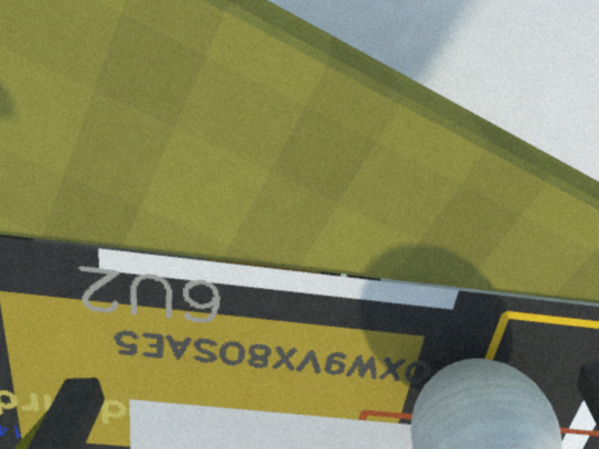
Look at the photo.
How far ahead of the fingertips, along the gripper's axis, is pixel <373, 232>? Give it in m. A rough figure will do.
Around 0.05 m.

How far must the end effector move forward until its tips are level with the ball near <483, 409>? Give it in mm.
Around 16 mm.

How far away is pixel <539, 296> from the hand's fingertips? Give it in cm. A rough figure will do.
Around 8 cm.

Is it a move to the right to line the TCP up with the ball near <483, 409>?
Yes.

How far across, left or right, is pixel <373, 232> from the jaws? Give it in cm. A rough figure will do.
1 cm to the right.

